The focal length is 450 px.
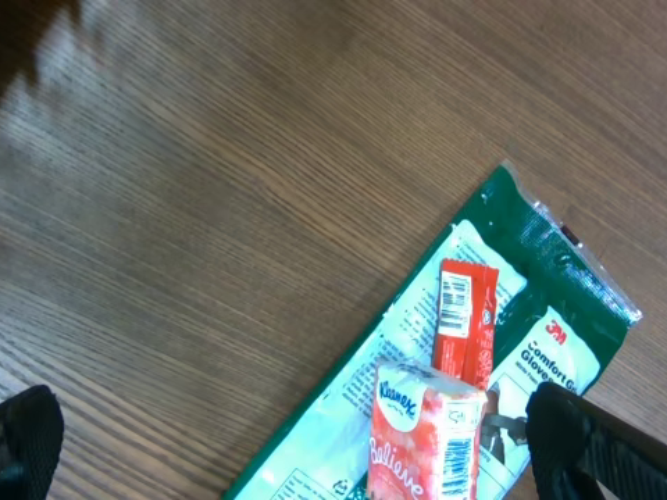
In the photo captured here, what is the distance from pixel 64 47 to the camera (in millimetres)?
203

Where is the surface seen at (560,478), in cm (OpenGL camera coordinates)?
(4.1, -4.2, -8.5)

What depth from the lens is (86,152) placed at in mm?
207

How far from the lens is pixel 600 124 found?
291 millimetres

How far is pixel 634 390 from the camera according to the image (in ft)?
0.991

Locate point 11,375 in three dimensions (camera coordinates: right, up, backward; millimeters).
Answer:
(-152, -60, -200)

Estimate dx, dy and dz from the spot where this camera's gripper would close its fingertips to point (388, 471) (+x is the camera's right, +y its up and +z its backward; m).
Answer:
(0.034, -0.069, -0.116)

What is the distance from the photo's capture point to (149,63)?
0.704 ft

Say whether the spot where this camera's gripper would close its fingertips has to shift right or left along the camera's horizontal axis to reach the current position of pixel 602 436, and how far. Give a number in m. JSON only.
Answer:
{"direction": "right", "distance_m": 0.053}

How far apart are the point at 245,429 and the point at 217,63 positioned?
18.9 cm

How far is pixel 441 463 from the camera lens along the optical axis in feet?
0.624

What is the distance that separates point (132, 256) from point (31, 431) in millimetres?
146

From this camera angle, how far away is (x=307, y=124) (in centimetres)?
23.8

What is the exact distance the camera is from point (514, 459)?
0.855 ft

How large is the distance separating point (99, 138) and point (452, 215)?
191 mm

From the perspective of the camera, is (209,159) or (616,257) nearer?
(209,159)

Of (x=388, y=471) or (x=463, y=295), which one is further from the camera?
(x=463, y=295)

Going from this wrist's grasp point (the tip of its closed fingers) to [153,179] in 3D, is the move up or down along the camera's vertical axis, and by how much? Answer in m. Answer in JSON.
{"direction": "up", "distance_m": 0.069}

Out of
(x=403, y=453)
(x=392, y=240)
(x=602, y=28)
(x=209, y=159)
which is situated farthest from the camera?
(x=602, y=28)

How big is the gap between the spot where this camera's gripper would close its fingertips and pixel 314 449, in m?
0.151

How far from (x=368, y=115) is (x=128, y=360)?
17.8cm

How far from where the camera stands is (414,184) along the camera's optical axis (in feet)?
0.840

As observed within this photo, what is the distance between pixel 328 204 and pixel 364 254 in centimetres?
3.4

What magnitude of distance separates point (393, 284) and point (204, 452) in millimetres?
133

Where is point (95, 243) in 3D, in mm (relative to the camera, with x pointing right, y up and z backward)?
(-115, 3, -209)

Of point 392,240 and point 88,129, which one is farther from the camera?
point 392,240

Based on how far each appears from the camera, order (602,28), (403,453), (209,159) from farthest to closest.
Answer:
(602,28), (209,159), (403,453)
